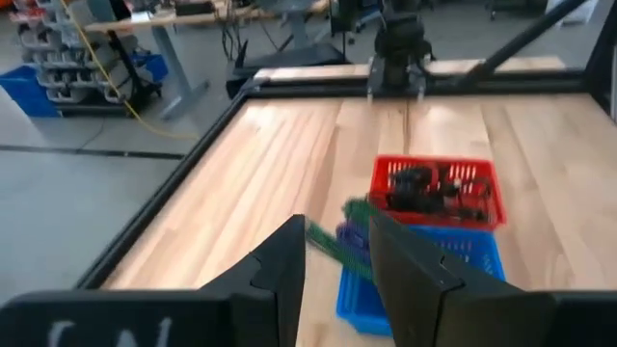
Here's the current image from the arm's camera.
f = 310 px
How far into the scene is the blue basket located at (364,305), counting from the camera? From where the picture was taken, the blue basket located at (364,305) is about 0.35 metres away.
In three-dimensional space, how far apart are the blue basket located at (364,305) and the red basket located at (439,189)? The distance separating the blue basket located at (364,305) and the red basket located at (439,189) is roughly 0.17 metres.
How far does the camera sit from the red basket located at (439,189)? Relative to the camera, the red basket located at (439,189) sits at a depth of 0.39 metres.
Which one is farther, camera-wise: the surface at (513,18) or the surface at (45,36)? Between the surface at (513,18) and the surface at (45,36), the greater distance from the camera belongs to the surface at (513,18).
How far does the surface at (181,142) lie from the point of view of this shot? Seen from the camera, the surface at (181,142) lies at a depth of 2.43 metres.
What is the depth value of the surface at (36,155)? The surface at (36,155) appears at a camera distance of 2.64 metres.
The surface at (352,76) — depth? Relative to the camera, the surface at (352,76) sits at a depth of 0.78 metres.
Along the viewing direction, how far away is the surface at (533,280)? Seen from the camera, the surface at (533,280) lies at a depth of 0.34 metres.
